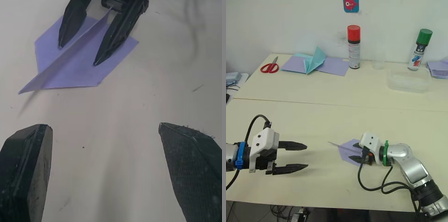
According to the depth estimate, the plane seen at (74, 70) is 23 cm from the camera.
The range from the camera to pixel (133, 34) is 25 cm.
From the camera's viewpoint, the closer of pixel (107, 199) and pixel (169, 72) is pixel (107, 199).
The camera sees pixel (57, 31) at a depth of 25 cm.
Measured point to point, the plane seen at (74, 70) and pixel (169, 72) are 10 cm apart.
